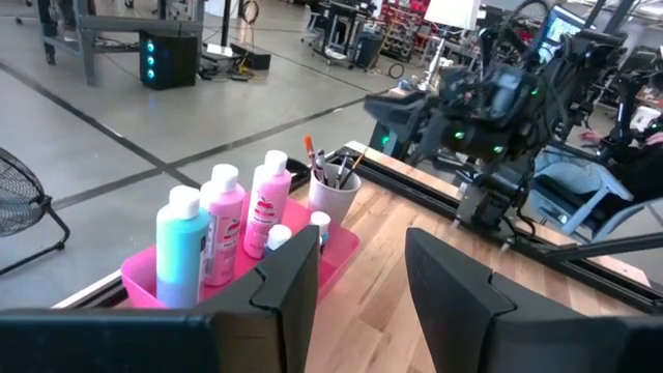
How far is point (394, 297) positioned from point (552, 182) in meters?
1.99

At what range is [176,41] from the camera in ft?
10.37

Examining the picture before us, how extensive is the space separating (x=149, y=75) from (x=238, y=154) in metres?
1.47

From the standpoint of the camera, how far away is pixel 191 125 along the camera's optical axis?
108.36 inches

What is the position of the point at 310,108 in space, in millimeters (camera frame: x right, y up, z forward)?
(-265, 924, 3847)

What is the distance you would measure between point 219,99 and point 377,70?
12.026 feet

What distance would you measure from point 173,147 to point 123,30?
1.55 metres

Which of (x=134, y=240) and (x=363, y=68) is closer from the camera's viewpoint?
(x=134, y=240)

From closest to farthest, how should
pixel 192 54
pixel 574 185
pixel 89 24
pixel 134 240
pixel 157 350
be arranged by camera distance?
pixel 157 350 → pixel 134 240 → pixel 574 185 → pixel 89 24 → pixel 192 54

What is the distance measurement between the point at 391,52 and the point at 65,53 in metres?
4.63

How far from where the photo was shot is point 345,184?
1.873 ft

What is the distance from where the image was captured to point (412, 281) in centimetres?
9.7

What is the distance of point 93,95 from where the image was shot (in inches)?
109.63

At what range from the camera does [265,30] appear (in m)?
5.93

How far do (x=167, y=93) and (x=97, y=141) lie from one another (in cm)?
116.3

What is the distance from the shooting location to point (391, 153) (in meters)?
1.91

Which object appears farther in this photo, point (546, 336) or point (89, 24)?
point (89, 24)

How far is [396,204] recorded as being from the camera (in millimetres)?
744

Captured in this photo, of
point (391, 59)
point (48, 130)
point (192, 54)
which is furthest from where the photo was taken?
point (391, 59)

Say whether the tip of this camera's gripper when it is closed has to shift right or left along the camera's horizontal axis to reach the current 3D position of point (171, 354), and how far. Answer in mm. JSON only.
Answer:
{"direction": "left", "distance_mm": 27}

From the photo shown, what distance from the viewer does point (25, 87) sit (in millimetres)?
2613

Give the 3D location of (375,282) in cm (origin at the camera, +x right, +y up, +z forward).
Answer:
(6.5, -14.4, 52.0)

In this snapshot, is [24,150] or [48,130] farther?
[48,130]

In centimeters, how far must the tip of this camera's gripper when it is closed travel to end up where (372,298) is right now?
40.8

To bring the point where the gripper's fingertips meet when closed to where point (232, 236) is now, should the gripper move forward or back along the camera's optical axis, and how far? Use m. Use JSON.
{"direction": "forward", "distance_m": 0.292}

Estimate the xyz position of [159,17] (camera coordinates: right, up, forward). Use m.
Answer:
(-1.820, 1.794, 3.468)

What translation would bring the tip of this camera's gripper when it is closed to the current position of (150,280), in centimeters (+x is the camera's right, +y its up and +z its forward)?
(-21.3, -8.2, 26.1)
